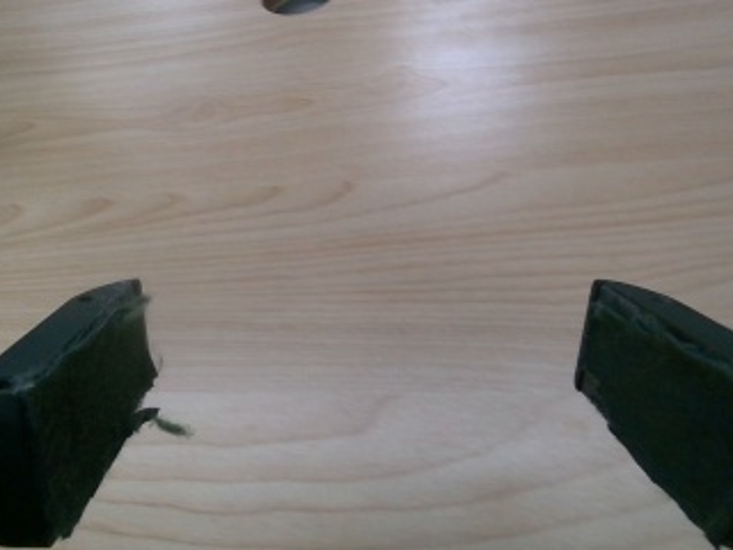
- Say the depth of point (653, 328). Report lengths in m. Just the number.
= 0.077
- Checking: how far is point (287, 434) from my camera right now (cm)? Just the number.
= 16.7
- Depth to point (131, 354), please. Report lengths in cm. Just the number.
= 8.2
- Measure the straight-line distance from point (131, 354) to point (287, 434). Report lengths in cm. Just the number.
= 9.5
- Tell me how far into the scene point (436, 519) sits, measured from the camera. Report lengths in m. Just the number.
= 0.151
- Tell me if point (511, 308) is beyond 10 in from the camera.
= no
